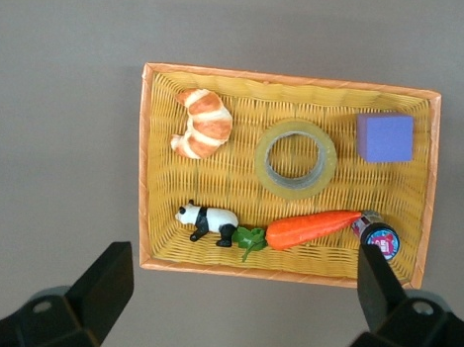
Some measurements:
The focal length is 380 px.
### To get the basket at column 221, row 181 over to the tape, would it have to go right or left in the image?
Right

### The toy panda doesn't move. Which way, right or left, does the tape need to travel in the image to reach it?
Left

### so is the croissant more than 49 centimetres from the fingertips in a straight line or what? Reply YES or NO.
NO

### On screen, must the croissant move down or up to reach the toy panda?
Down

